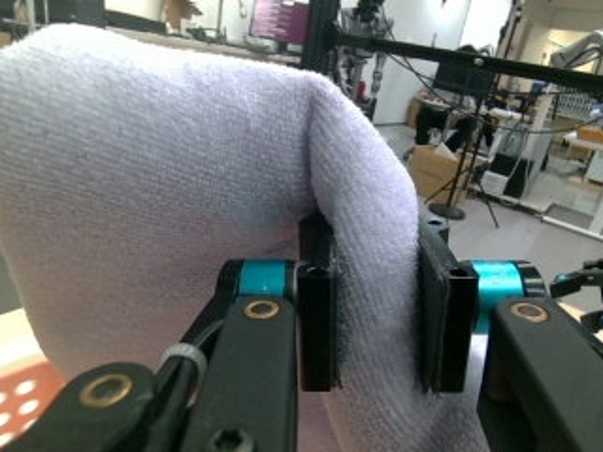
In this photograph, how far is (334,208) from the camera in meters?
0.090

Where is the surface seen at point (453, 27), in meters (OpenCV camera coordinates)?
(1.693, -2.216, 4.423)

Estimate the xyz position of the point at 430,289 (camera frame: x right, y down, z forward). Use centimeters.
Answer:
(2.6, 1.3, 8.2)

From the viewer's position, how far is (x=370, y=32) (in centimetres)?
134.3

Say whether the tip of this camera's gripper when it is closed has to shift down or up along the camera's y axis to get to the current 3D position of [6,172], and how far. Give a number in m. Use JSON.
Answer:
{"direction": "up", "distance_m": 0.019}

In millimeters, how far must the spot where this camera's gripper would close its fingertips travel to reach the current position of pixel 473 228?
2846

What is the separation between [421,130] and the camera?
4.086m

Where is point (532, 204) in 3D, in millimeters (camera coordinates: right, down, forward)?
(1946, -183, 3303)

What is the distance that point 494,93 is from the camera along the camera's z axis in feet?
11.540

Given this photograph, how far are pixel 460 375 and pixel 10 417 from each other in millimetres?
293

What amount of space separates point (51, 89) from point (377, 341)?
0.089m

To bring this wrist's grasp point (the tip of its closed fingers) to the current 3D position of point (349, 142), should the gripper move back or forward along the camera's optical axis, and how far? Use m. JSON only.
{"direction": "back", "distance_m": 0.023}

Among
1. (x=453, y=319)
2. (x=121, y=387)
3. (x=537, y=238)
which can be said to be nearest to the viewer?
(x=121, y=387)

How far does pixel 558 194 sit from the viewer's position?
376.1cm

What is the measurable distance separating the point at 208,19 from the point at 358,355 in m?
3.494

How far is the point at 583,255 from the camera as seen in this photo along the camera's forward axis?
2.585 m

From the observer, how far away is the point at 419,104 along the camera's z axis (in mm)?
4502

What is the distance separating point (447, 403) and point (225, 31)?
11.762ft

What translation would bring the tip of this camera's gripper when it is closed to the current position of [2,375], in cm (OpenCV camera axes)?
(-19.5, 8.2, 14.2)

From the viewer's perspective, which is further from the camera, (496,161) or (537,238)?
(496,161)

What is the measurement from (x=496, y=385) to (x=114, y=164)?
0.091 m

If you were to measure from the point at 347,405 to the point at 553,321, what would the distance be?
43 mm

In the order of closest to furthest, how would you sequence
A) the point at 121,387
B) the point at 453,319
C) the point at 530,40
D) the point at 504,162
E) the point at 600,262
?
the point at 121,387 → the point at 453,319 → the point at 600,262 → the point at 504,162 → the point at 530,40

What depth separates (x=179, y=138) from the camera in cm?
10.8

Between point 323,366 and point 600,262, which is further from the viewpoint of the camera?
point 600,262

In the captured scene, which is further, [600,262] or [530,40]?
[530,40]

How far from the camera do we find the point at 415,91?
475.2 centimetres
